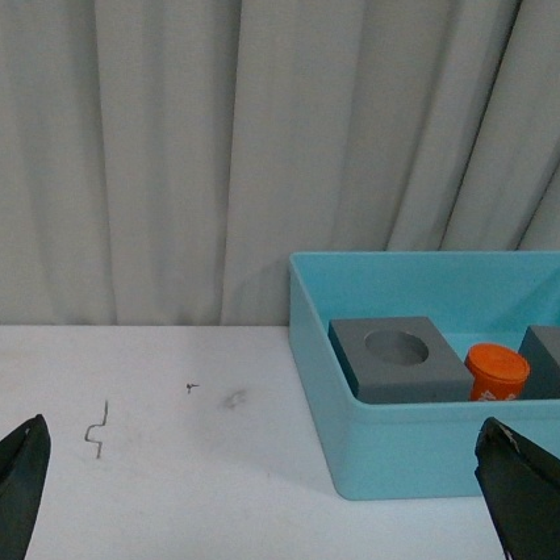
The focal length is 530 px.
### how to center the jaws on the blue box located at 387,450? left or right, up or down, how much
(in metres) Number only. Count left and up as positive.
(-0.116, -0.191)

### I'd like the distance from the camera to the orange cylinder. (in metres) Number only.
0.403

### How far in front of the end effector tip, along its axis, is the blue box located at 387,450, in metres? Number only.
0.186

